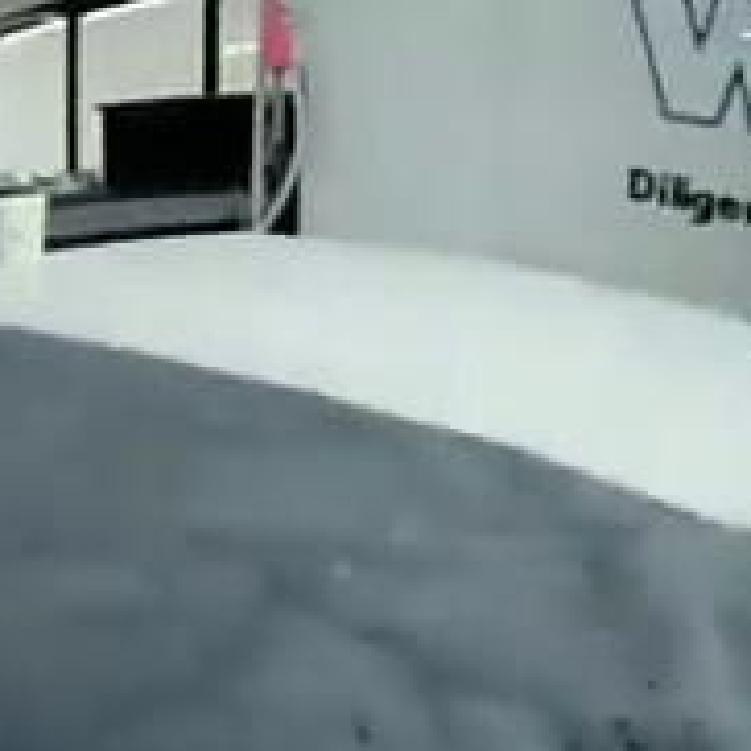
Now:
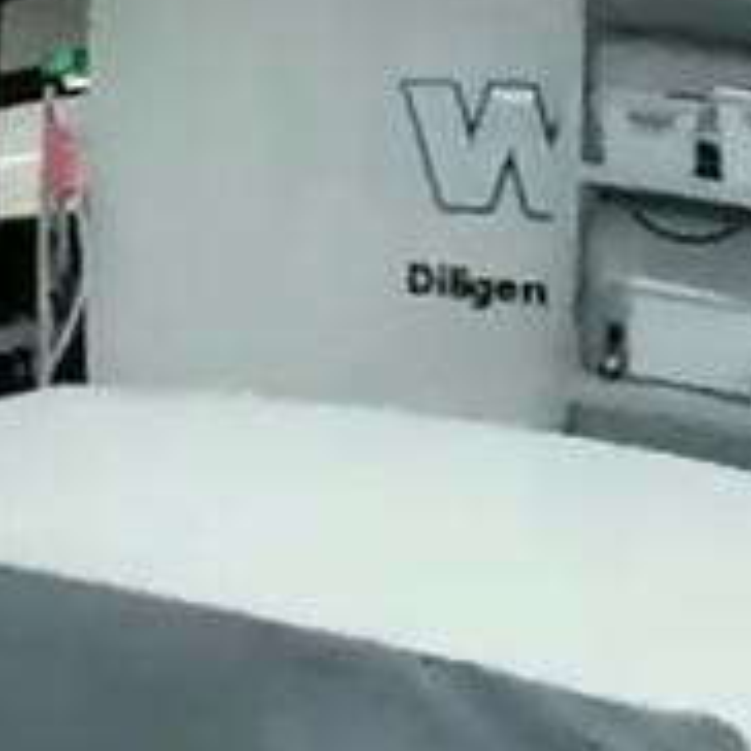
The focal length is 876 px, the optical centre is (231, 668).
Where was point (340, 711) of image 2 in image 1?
[334, 466]
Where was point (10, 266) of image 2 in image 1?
[229, 141]
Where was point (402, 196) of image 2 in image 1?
[626, 99]
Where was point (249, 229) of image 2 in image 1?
[470, 118]
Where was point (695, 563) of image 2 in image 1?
out of view
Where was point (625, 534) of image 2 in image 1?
out of view
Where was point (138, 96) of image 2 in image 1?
out of view
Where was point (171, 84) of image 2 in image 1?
out of view
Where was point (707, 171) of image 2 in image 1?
out of view
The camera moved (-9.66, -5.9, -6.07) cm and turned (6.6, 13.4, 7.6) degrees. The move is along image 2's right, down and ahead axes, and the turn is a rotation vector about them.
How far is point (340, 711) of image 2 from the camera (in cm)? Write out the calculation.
Match in image 1: (334, 466)
Lens distortion: small
Corrected for the turn = (334, 466) rotated by (-6.6, -13.4, -7.6) degrees = (108, 572)
Shift in x = 108 - 340 = -232 px
Pixels from centre = 108 - 231 = -123 px
Depth = (focal length * move right - pixels from centre * move ahead) / shift = (876 * (-9.66) - (-123) * (-6.07)) / (-232) = (-8462.16 - 746.61) / (-232) = -9208.77 / (-232) = 39.7 cm
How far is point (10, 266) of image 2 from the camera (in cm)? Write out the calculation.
Match in image 1: (229, 141)
Lens distortion: too large to triangulate
Estimated depth ≈ 341.7 cm
